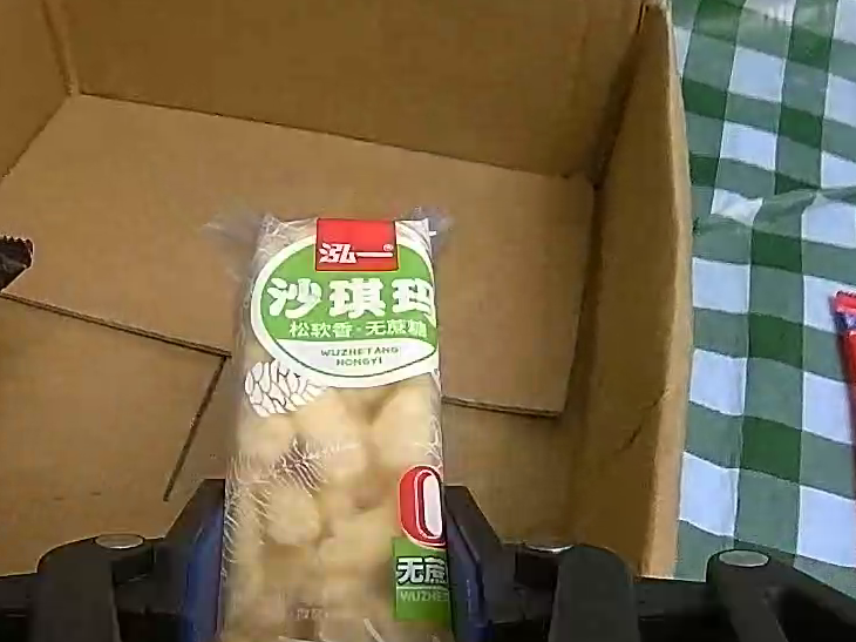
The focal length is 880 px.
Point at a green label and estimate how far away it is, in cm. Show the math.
Pixel: (341, 330)
Endpoints: (251, 325), (433, 298)
Apparent size = sqrt((433 - 251)^2 + (325 - 298)^2) = 184 px
Real size: about 3.3 cm
Depth = focal length * real size / apparent size = 880 * 3.3 / 184 = 15.8 cm
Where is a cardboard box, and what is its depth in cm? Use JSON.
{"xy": [113, 86], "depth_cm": 41.1}
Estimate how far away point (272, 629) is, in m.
0.12
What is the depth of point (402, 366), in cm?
15.0
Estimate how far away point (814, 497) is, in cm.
29.6
